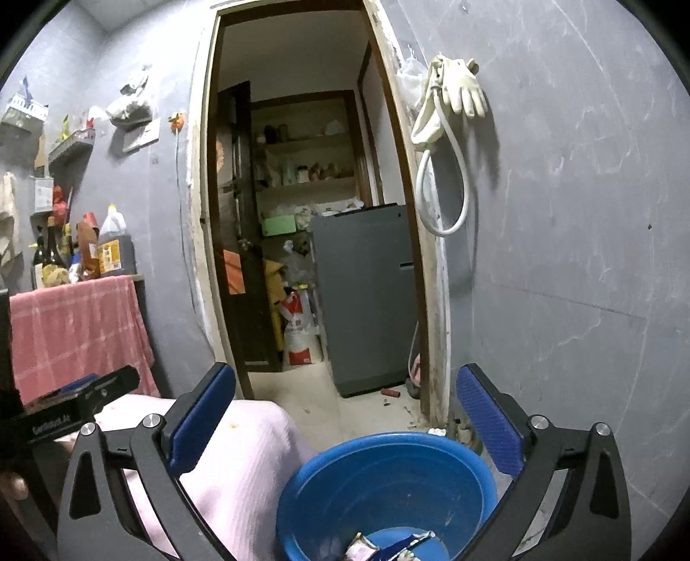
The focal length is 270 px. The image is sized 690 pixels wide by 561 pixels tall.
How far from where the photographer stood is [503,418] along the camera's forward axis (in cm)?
6.8

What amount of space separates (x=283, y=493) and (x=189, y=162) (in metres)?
0.880

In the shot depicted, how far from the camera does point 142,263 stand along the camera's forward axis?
68.3cm

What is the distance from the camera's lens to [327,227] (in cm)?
108.9

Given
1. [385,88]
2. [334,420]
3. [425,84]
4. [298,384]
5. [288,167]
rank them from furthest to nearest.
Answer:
1. [288,167]
2. [298,384]
3. [334,420]
4. [385,88]
5. [425,84]

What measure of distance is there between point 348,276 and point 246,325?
0.812 metres

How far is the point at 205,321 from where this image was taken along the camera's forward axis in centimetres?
73.9

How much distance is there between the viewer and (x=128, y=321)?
57.2 centimetres

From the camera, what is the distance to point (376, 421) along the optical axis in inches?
39.41

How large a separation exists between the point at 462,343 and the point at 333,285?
57.3 cm

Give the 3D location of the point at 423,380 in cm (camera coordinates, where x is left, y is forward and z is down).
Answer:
(-30.9, 93.9, 35.5)

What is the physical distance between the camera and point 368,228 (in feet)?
3.676

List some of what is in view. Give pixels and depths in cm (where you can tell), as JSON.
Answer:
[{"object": "grey cabinet", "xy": [366, 298], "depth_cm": 114.9}, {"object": "blue plastic basin", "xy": [388, 483], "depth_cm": 36.2}, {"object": "white sack", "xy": [298, 327], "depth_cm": 166.2}, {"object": "open doorway", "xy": [309, 216]}, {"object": "hose", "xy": [447, 127], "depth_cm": 57.7}]

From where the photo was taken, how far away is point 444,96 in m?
0.512

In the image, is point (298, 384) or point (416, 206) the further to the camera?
point (298, 384)

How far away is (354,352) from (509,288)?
0.752 meters

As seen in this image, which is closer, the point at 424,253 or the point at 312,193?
the point at 424,253

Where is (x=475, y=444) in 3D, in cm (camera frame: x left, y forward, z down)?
(-45.5, 70.7, 53.7)
